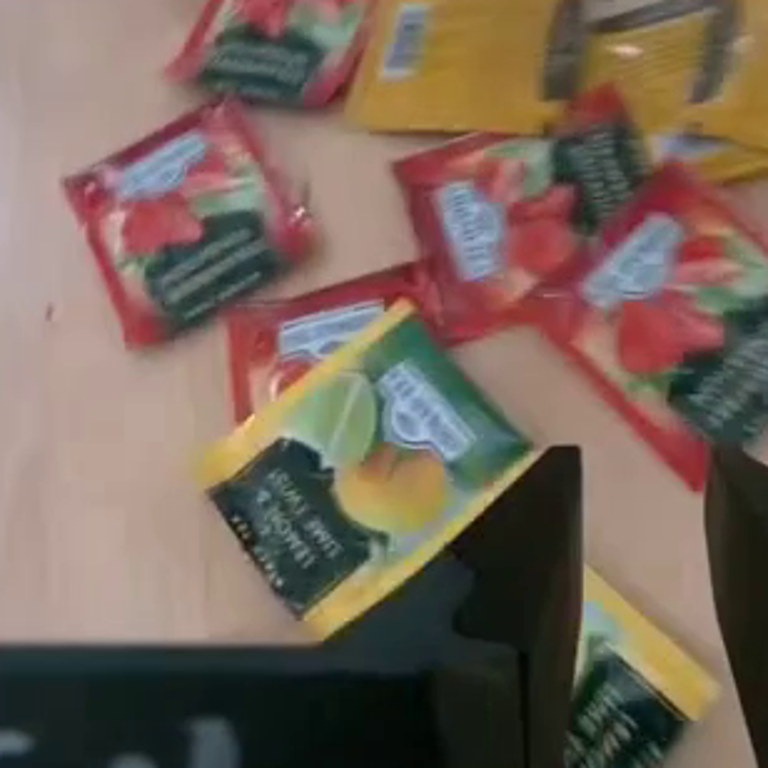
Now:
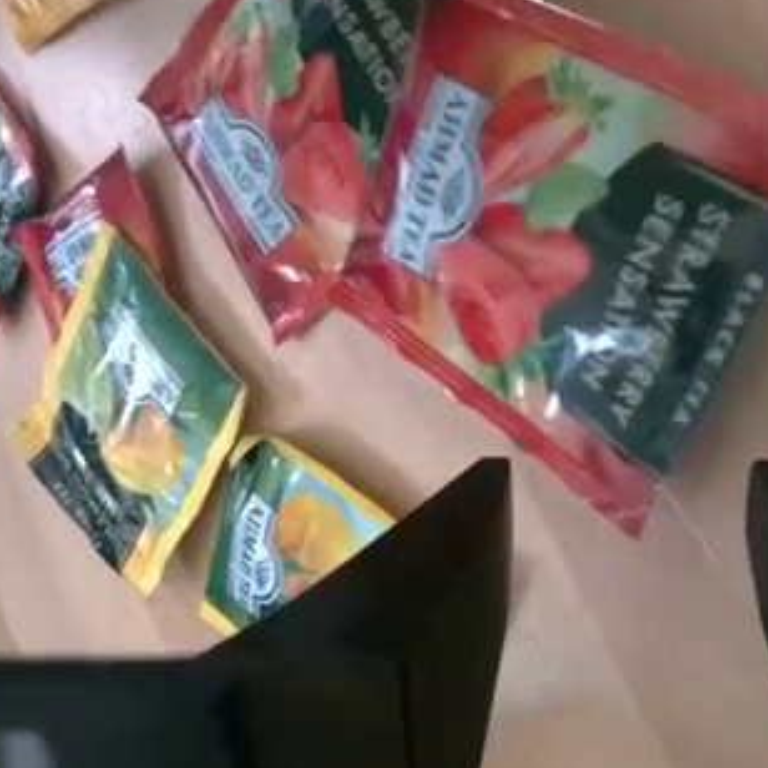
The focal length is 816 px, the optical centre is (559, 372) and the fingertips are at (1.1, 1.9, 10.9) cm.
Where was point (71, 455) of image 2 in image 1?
[274, 488]
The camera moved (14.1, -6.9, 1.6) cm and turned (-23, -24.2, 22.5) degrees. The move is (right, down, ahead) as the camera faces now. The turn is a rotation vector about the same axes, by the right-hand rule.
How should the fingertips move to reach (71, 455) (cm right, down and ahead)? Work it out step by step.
Match in image 1: (274, 488)
Lens distortion: small
Without the rotation = (274, 488) rotated by (23, 24.2, -22.5) degrees = (623, 191)
Parallax in x = 623 - 71 = 552 px
Pixels from centre = 623 - 559 = 64 px
Depth = (focal length * move right - pixels from centre * move ahead) / parallax = (816 * 14.1 - 64 * 1.6) / 552 = (11505.6 - 102.4) / 552 = 11403.2 / 552 = 20.7 cm
Right of the camera = (x - centre x) * depth / focal length = (71 - 559) * 20.7 / 816 = -12.4 cm
Down from the camera = (y - centre y) * depth / focal length = (455 - 372) * 20.7 / 816 = 2.1 cm
From the fingertips = (right, down, depth) - fingertips = (-12.4, 2.1, 20.7) - (1.1, 1.9, 10.9) = (-13.5, 0.2, 9.8) cm
Between the fingers? no
